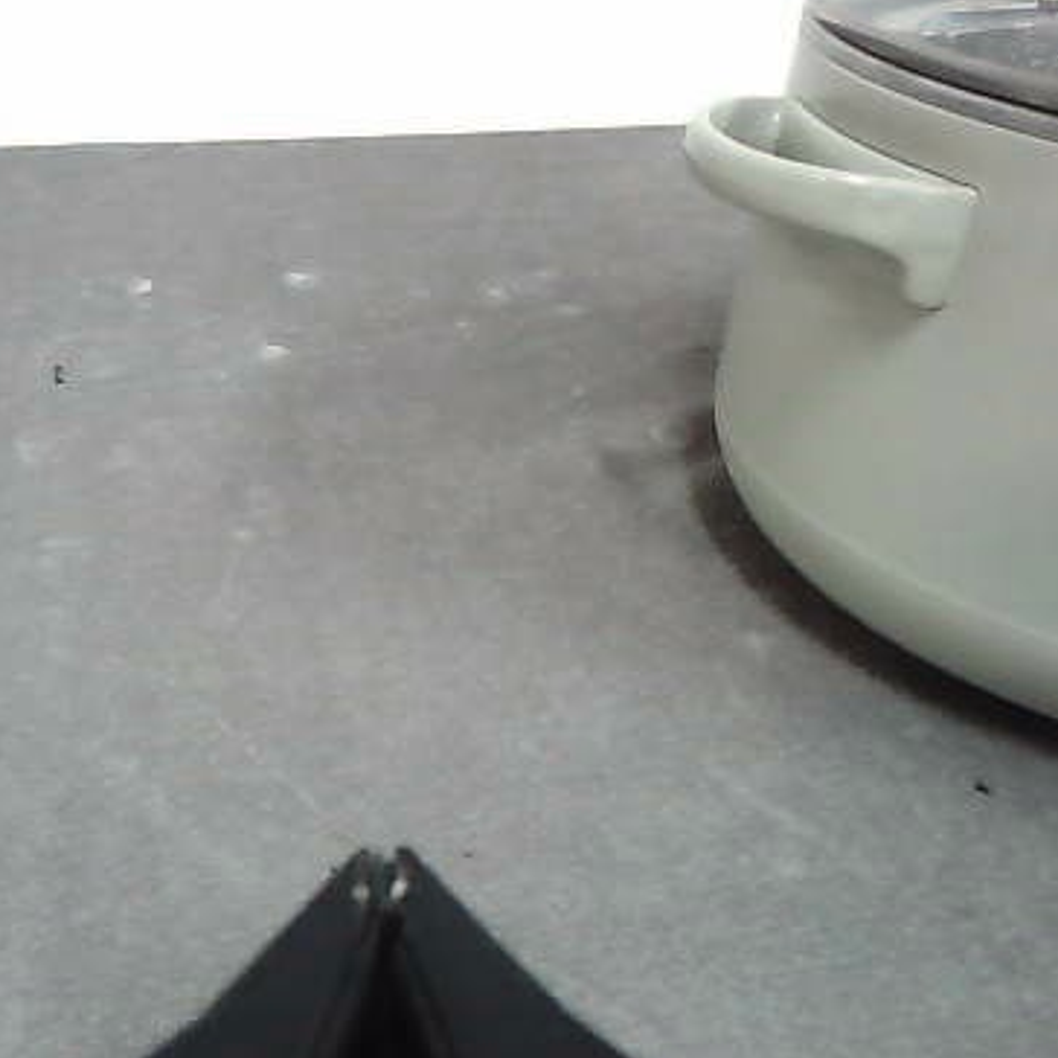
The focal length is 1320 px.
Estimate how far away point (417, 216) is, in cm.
62.5
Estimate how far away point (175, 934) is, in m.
0.268
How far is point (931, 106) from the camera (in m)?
0.272
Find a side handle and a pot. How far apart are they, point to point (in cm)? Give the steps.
Side handle: pixel (847, 204), depth ≈ 26.6 cm
Pot: pixel (1004, 379), depth ≈ 27.2 cm
Difference across the image ≈ 4.8 cm
Depth difference = 27.2 - 26.6 = 0.6 cm
Distance = √(difference across the image² + depth difference²) = √(4.8² + 0.6²) = 4.8 cm
